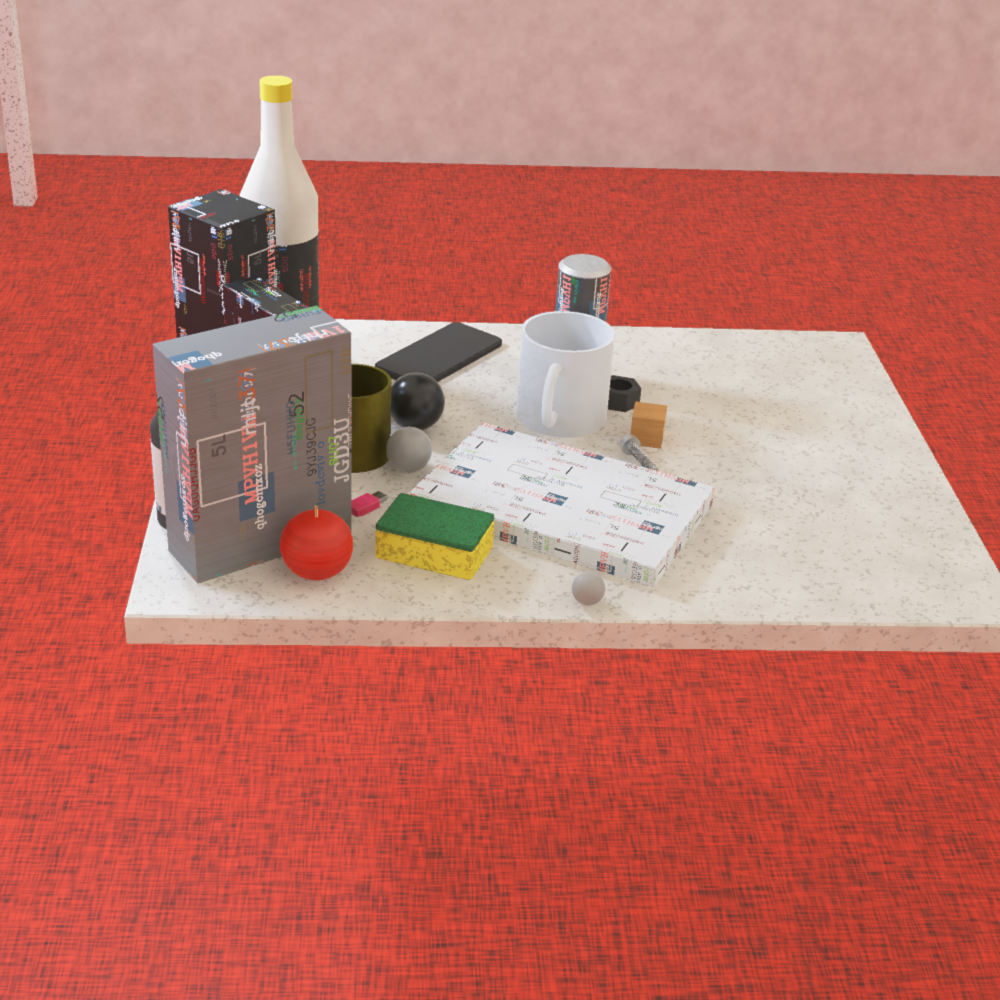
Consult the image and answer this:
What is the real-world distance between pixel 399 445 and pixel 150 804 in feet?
2.488

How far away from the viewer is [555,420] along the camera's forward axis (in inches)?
59.32

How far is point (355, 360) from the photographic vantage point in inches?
64.73

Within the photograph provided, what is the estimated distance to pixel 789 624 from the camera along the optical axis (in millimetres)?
1283

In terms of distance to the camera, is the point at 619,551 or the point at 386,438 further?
the point at 386,438

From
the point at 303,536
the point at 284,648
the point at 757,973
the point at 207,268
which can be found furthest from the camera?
the point at 284,648

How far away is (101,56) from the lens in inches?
148.07

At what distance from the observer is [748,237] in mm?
3644

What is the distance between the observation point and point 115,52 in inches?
147.97

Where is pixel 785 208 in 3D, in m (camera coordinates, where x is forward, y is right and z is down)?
(3.817, 0.702, -0.717)

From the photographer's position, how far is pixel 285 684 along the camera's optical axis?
216.1cm

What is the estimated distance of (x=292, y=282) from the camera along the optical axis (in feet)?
5.053

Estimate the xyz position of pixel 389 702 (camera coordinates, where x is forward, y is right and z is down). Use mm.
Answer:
(2139, -152, 279)

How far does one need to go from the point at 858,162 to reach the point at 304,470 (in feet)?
10.116

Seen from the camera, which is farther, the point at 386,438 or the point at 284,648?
the point at 284,648

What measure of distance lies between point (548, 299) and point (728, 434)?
1.785m

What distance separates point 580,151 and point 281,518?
2.848 metres
